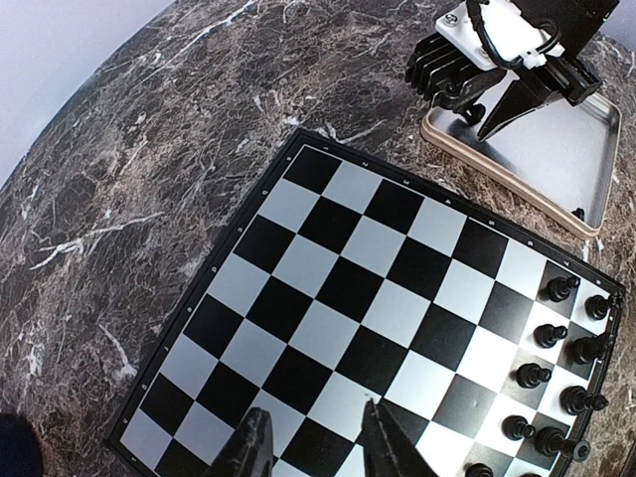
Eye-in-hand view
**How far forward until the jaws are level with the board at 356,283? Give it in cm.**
About 11.3cm

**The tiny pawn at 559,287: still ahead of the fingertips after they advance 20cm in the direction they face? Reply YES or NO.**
NO

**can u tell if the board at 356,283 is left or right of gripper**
Right

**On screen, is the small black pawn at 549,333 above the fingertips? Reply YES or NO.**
YES

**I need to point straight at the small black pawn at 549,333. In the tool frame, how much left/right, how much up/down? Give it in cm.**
14.3cm to the right; 3.3cm down

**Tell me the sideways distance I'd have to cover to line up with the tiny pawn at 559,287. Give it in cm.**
15.7cm to the right

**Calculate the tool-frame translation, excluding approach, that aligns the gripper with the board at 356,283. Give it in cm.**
2.5cm to the right; 2.0cm down

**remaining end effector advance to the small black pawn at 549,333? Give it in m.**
About 0.068m

